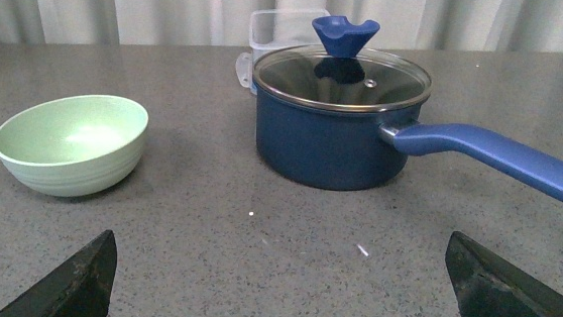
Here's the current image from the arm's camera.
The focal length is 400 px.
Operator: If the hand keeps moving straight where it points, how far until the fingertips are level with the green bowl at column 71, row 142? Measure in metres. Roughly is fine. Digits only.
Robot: 0.30
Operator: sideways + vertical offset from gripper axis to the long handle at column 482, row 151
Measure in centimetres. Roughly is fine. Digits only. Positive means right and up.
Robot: 15, -6
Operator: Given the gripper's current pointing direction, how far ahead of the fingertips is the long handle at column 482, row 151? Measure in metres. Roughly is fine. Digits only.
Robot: 0.15
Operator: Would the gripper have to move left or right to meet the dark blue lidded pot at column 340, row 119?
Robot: right
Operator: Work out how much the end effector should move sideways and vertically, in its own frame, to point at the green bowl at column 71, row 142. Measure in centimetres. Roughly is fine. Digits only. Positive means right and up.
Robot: -19, -14
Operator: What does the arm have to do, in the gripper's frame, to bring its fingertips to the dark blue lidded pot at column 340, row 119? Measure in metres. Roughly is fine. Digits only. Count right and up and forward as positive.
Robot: 0.07, -0.08, 0.23
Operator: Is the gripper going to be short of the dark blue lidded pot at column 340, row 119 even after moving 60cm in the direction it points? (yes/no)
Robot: No.
